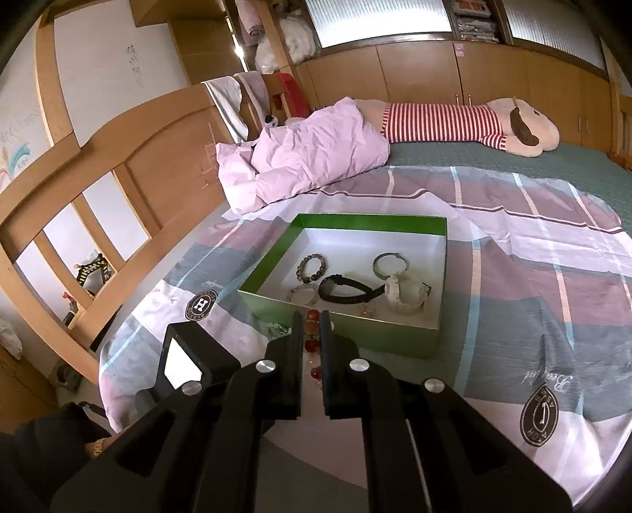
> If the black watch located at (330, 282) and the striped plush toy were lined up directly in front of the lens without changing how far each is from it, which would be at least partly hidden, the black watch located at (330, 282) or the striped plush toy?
The striped plush toy
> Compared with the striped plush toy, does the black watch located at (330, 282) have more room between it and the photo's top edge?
Yes
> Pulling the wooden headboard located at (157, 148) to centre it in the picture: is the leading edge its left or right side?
Right
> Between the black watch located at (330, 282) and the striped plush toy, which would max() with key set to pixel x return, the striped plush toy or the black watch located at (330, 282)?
The striped plush toy
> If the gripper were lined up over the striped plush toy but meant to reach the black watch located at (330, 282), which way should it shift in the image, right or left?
Left
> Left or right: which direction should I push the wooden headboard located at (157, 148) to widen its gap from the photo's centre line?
Left
